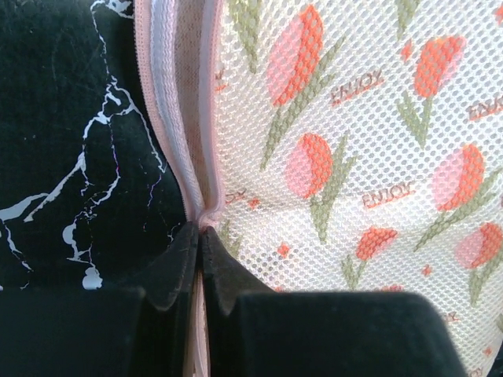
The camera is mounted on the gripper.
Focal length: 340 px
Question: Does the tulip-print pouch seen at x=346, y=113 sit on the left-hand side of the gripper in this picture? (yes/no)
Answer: No.

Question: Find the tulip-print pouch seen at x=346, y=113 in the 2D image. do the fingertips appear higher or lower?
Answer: Lower.

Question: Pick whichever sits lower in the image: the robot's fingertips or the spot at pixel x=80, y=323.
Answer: The spot at pixel x=80, y=323.

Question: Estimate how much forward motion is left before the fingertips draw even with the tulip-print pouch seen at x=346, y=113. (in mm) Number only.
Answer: 26

